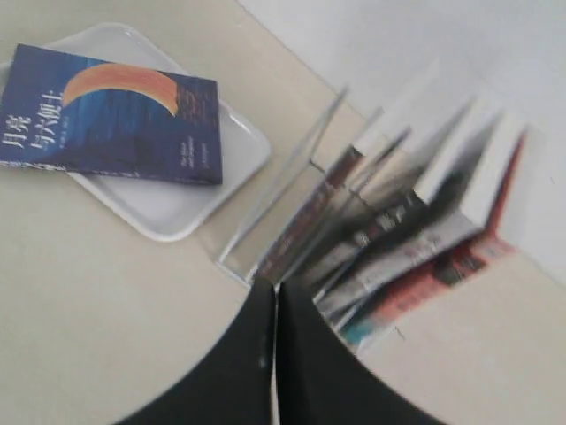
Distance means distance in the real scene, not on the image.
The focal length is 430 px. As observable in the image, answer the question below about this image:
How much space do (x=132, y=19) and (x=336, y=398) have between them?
1.976 ft

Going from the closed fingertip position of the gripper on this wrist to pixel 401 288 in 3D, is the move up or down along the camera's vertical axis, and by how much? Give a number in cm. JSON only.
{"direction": "down", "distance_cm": 3.9}

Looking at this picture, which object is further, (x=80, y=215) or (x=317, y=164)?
(x=317, y=164)

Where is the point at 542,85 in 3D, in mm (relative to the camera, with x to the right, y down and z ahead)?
(280, -117, 472)

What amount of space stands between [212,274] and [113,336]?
101mm

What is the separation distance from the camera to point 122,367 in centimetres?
34.4

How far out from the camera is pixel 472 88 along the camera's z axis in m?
0.519

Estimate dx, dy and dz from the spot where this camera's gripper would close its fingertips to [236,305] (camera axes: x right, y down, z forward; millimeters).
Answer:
(-42, 72, 285)

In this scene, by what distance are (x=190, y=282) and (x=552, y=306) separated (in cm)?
45.1

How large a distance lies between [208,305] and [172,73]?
26.9 centimetres

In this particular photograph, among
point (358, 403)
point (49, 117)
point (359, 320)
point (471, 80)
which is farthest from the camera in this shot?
point (471, 80)

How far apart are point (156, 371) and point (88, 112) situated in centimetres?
25.4

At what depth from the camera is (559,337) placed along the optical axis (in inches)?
20.66

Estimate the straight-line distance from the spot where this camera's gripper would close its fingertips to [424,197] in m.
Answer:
0.172

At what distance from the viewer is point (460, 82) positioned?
52.4 cm

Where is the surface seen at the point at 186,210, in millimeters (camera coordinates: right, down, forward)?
(-97, 16, 441)

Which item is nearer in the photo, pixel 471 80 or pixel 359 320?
pixel 359 320

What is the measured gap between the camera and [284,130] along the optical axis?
0.560 m

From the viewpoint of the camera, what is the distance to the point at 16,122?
0.398 meters

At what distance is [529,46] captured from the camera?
1.516 ft

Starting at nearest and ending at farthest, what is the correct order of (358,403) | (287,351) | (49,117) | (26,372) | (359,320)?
(358,403) → (287,351) → (26,372) → (359,320) → (49,117)

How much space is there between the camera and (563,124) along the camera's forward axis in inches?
18.86

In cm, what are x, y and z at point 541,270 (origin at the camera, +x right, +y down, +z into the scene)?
(34.4, 10.1, 58.2)

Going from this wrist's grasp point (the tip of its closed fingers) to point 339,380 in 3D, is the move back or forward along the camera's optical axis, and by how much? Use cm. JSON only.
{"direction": "back", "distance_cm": 4.9}

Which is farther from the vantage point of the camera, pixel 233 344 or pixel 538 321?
pixel 538 321

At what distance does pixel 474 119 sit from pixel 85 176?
1.154 ft

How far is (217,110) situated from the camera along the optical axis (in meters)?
0.503
